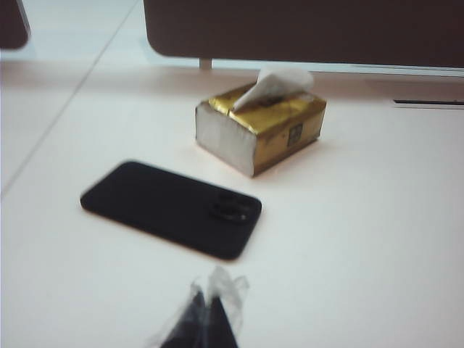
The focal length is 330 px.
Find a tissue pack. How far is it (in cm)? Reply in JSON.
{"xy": [254, 137], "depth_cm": 33.9}
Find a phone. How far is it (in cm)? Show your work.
Position in the image: (208, 217)
Edges: (99, 182), (251, 232)
Apparent size = √((251 - 99)² + (232 - 182)²) = 160 px
True size ≈ 16.1 cm
Distance from the camera = focal length · true size / apparent size = 330 · 16.1 / 160 = 33.2 cm
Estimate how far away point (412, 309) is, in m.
0.25
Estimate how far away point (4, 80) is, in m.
0.53
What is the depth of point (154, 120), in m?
0.46
